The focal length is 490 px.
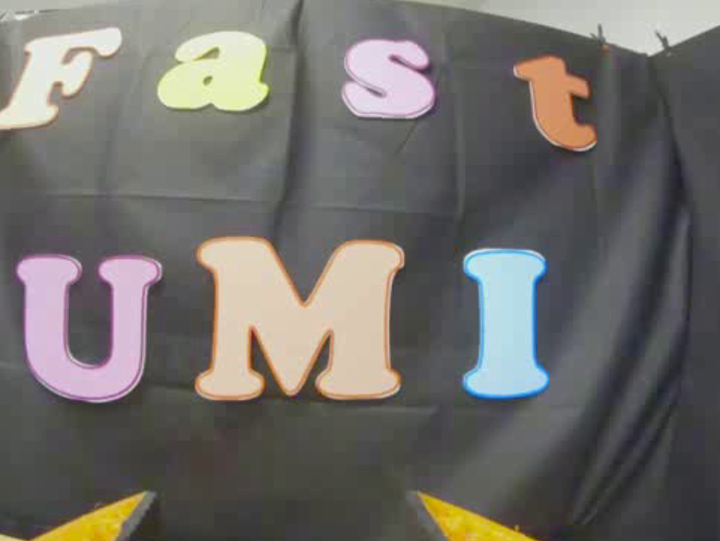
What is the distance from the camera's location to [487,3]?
203.9cm

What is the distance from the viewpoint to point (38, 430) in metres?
0.74

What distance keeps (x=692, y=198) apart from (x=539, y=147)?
1.158ft

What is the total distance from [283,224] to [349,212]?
125 millimetres

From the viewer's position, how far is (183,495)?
75.7 cm

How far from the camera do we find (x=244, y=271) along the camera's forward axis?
866 mm

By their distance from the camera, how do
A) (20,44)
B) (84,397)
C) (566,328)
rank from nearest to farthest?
1. (84,397)
2. (566,328)
3. (20,44)

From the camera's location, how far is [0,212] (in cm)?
82.7

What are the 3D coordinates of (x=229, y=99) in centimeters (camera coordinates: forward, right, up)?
(96.1, -26.3, 42.2)

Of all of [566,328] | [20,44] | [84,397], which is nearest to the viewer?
[84,397]

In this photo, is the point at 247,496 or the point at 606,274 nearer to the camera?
the point at 247,496

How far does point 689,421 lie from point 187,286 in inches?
39.89

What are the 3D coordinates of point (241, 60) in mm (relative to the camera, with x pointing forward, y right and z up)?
(988, -246, 546)

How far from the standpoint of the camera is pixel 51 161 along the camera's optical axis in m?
0.87

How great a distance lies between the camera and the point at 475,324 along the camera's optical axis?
2.905 ft

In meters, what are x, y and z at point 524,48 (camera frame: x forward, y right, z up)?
(1.013, 0.404, 0.606)

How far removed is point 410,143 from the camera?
95.7 centimetres

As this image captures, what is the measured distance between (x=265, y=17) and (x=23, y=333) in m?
0.98

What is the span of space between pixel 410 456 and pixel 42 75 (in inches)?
50.57

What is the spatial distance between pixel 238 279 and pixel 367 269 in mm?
233

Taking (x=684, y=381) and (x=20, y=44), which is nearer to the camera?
(x=684, y=381)

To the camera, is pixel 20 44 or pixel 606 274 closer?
pixel 606 274

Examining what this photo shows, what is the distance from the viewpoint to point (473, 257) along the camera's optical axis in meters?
0.90
